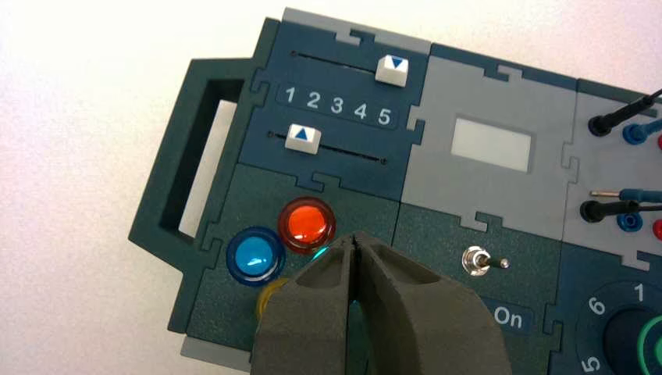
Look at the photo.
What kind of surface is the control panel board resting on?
It is resting on a plain, pale, off-white surface.
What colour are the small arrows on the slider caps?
Blue
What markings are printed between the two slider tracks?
The numbers 1 to 5
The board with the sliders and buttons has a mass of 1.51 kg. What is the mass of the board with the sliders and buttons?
1.51 kg
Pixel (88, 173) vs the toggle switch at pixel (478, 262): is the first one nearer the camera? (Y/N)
N
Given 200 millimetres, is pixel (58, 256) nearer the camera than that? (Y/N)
N
